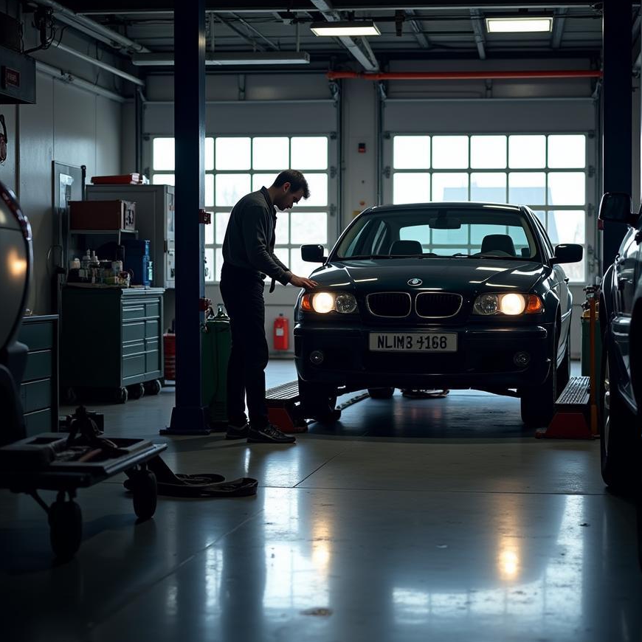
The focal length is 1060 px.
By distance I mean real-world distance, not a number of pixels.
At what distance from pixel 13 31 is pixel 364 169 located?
10.5 meters

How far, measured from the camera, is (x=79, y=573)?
3584mm

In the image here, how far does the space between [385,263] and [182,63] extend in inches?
78.8

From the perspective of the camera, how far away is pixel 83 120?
15.7 m

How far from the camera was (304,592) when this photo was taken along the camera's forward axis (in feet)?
10.9

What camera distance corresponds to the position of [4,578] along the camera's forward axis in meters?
3.52

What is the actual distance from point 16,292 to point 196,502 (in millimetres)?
1742

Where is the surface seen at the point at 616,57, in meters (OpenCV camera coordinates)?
(2.17, -1.94, 7.74)

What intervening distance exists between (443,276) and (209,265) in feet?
36.1

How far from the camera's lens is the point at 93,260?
36.1ft

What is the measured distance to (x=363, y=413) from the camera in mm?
8682

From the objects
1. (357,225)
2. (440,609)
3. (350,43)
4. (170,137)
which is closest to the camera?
(440,609)

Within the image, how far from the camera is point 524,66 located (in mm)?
16818

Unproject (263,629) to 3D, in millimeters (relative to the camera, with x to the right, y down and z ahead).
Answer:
(-159, 860, 2935)

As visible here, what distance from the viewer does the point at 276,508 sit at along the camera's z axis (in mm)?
4741

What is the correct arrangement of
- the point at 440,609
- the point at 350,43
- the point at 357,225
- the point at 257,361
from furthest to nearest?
the point at 350,43 → the point at 357,225 → the point at 257,361 → the point at 440,609

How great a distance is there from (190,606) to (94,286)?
734 centimetres

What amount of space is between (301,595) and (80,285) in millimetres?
7336

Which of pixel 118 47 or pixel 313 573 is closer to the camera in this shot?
pixel 313 573

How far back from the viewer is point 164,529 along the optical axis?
4.28 m

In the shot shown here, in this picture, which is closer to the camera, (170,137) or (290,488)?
(290,488)

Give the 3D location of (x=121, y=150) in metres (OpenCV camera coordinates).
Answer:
(-3.30, -2.83, 17.58)
